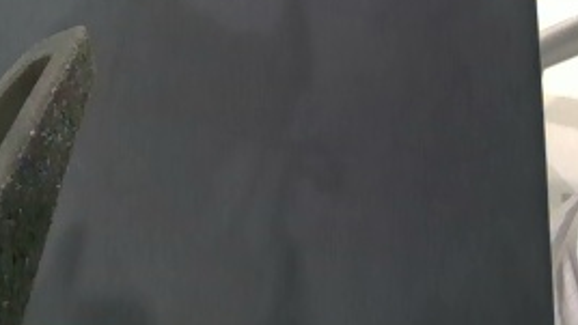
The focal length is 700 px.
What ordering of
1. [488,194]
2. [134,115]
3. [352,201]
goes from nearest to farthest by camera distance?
1. [134,115]
2. [352,201]
3. [488,194]

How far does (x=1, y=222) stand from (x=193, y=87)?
0.264 metres

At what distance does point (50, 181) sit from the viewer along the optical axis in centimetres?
10.7

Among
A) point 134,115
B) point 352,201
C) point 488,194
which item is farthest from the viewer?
point 488,194

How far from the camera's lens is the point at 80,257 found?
1.055 ft

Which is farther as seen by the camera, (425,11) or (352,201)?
(425,11)

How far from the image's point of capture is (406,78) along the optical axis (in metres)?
0.386

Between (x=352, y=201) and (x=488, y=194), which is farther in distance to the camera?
(x=488, y=194)

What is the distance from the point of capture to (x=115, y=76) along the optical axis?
1.100 ft

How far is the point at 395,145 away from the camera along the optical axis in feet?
1.245

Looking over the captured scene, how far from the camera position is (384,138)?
0.378 metres

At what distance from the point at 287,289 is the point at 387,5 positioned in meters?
0.164

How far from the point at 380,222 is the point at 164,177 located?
115 mm

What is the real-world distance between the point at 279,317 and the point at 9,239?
0.267 m

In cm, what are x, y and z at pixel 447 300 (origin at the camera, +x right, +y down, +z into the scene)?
(8.4, 7.2, 37.8)

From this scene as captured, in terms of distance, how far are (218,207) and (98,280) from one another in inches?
2.52

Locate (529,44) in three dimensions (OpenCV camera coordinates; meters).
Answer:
(0.146, -0.072, 0.417)

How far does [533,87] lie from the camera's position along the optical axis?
0.412 m

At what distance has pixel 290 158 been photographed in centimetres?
35.9

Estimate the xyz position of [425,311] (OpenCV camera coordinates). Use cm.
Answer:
(7.1, 7.6, 37.3)

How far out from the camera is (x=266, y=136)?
356mm

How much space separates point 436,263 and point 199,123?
0.146 m
